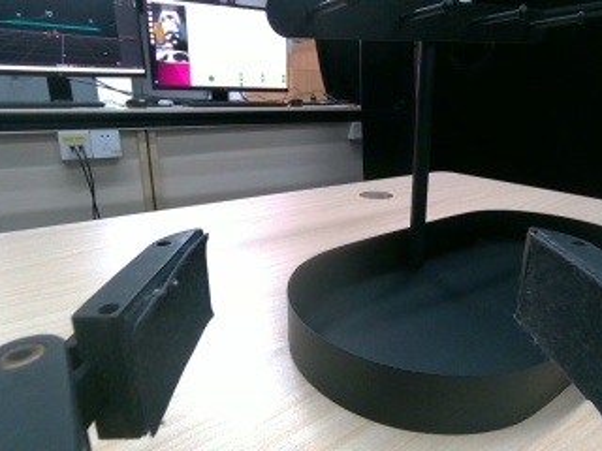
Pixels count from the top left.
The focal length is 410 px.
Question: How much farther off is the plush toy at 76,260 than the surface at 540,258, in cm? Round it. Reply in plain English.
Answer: This photo doesn't show any plush toy.

Question: Along the viewing direction, how far away is the tray at 367,367, in cm? Round it. Reply in plain English.
Answer: Estimated at 17 cm.

Question: How much farther off is the surface at 243,111 than the surface at 292,384, in cm? Round it. Reply in plain English.
Answer: Around 121 cm, I think.

Question: From the surface at 258,337, how far is the surface at 529,425, in cm? Round it. Reply in plain English.
Answer: They're about 15 cm apart.

